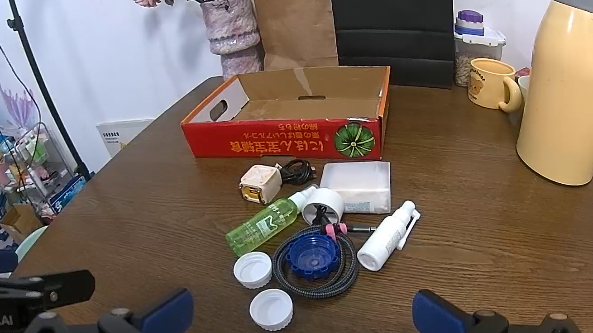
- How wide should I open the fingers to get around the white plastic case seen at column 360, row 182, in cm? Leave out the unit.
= 8.0
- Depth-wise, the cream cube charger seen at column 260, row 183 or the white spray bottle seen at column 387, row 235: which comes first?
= white spray bottle
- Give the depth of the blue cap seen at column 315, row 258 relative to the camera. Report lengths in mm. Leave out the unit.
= 346
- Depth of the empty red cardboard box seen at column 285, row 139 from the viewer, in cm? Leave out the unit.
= 49.4
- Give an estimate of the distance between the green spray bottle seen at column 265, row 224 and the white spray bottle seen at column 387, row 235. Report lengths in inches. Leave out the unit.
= 5.4
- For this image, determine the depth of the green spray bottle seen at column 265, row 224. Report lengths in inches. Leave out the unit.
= 14.9
